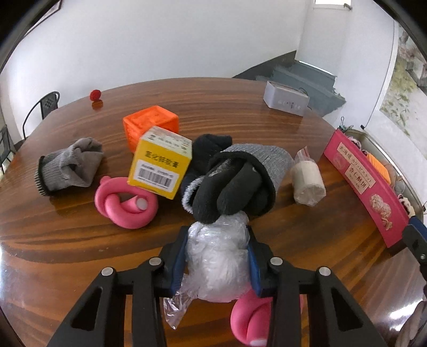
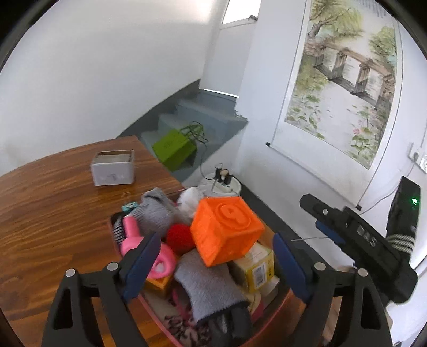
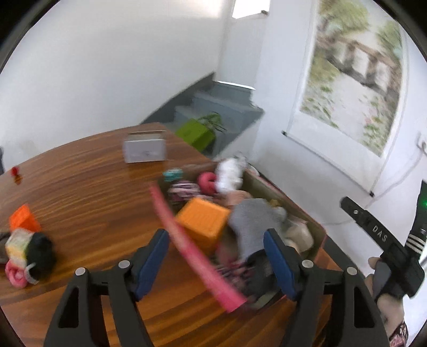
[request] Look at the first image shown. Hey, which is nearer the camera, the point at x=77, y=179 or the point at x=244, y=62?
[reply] The point at x=77, y=179 is nearer.
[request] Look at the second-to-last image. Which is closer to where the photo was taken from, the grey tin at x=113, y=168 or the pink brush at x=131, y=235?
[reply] The pink brush, I think.
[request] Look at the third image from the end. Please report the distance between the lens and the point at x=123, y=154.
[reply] Somewhere near 200 millimeters.
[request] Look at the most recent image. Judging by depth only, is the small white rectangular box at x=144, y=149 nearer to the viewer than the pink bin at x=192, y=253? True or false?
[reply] false
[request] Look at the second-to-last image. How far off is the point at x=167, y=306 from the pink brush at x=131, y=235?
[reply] Estimated: 113 millimeters.
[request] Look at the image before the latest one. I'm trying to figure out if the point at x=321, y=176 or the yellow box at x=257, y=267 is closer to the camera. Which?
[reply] The yellow box at x=257, y=267 is closer.
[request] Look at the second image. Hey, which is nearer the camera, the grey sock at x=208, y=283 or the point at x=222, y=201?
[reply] Looks like the grey sock at x=208, y=283.
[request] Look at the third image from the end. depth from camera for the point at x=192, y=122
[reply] It's about 268 millimeters away.
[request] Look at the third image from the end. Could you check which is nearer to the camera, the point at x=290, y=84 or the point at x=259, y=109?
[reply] It looks like the point at x=259, y=109 is nearer.
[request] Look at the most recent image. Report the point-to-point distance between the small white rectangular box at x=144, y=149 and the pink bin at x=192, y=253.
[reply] It's about 307 millimeters.
